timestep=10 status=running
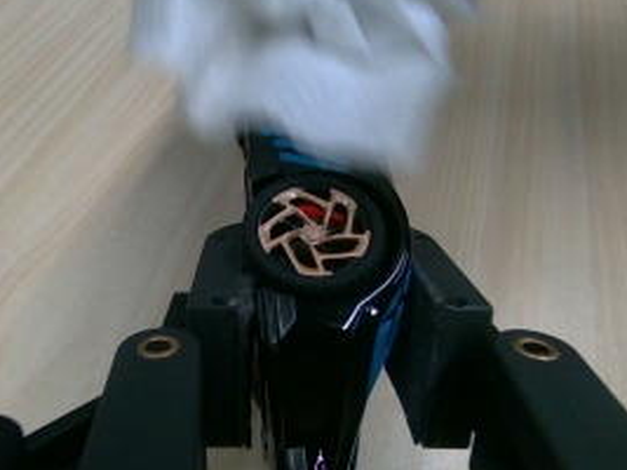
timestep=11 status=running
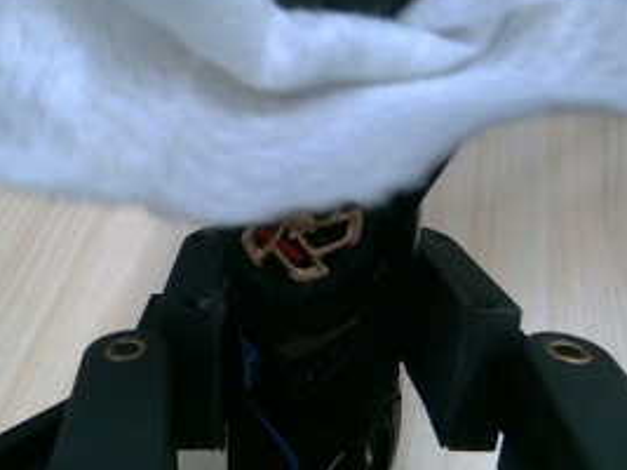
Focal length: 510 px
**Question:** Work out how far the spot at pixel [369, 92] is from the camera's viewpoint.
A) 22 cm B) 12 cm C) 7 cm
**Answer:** C

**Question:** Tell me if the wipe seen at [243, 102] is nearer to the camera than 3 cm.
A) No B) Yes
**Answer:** A

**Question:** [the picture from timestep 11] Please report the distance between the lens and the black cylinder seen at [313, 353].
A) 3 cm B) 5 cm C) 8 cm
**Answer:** C

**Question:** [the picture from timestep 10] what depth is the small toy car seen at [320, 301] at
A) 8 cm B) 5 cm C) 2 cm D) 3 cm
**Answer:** A

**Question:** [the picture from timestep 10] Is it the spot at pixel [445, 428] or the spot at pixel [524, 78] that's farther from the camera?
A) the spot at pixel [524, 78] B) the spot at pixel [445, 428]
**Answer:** A

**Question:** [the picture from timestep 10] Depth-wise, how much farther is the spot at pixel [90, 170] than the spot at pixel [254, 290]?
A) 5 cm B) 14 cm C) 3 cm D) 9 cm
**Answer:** D

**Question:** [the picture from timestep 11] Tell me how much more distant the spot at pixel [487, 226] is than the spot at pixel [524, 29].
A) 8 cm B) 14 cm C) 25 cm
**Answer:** B

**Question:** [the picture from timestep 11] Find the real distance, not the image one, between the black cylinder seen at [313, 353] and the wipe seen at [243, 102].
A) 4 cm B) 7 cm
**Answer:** A

